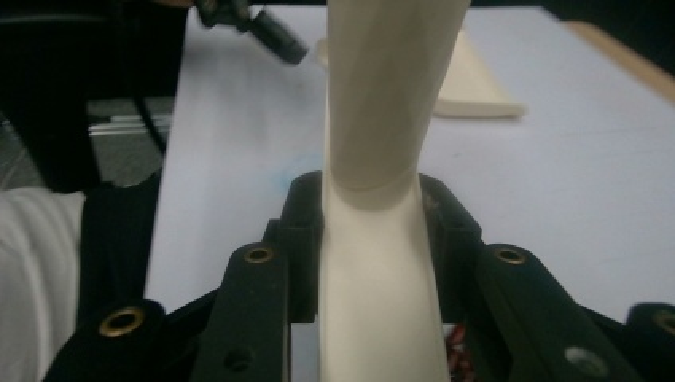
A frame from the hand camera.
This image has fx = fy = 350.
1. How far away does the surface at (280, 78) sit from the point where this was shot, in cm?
It's 32.9 cm away.
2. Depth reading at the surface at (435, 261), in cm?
8.4 cm, roughly.
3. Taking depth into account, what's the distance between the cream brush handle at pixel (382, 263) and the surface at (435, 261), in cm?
Just about 1.3 cm.
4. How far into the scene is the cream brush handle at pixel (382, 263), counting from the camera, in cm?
Maybe 8.2 cm.
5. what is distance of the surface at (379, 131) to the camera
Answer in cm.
It's roughly 8.1 cm from the lens.
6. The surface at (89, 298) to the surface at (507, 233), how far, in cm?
Approximately 27.6 cm.
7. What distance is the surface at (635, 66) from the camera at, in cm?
44.0 cm or so.
